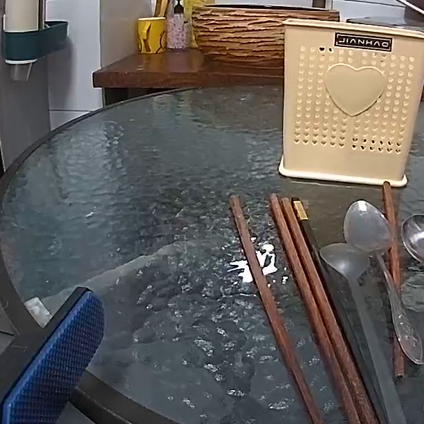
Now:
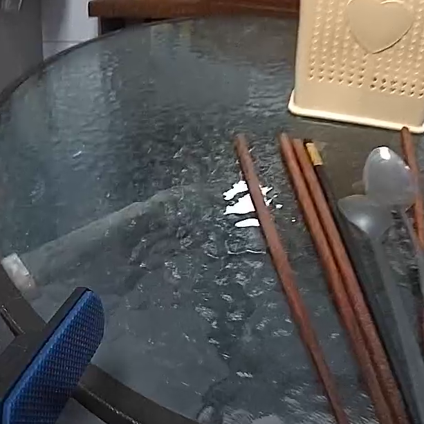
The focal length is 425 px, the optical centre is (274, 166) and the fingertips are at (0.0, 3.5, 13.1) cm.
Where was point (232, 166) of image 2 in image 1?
[228, 223]
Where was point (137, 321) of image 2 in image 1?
[144, 351]
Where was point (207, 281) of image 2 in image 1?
[205, 319]
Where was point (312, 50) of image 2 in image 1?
[297, 117]
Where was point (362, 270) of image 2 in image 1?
[340, 306]
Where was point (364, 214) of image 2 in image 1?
[343, 259]
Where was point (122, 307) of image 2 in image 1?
[131, 340]
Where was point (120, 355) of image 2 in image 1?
[128, 378]
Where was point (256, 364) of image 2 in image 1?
[246, 385]
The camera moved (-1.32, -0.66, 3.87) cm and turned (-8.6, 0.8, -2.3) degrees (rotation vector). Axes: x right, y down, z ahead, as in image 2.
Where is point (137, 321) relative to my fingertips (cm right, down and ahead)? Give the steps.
Same point in image 1: (144, 351)
Lens distortion: too large to triangulate
Estimated depth: about 18.3 cm
Right of the camera: about -6.5 cm
Down from the camera: about 7.3 cm
Offset = (right, down, depth) - fingertips = (-6.5, 7.3, 18.3) - (0.0, 3.5, 13.1) = (-6.5, 3.8, 5.2) cm
Between the fingers? no
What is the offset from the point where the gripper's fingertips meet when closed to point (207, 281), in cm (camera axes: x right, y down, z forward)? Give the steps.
Same point in image 1: (205, 319)
Lens distortion: too large to triangulate
Estimated depth: about 21.1 cm
Right of the camera: about -3.4 cm
Down from the camera: about 5.9 cm
Offset = (right, down, depth) - fingertips = (-3.4, 5.9, 21.1) - (0.0, 3.5, 13.1) = (-3.4, 2.4, 8.0) cm
Between the fingers? no
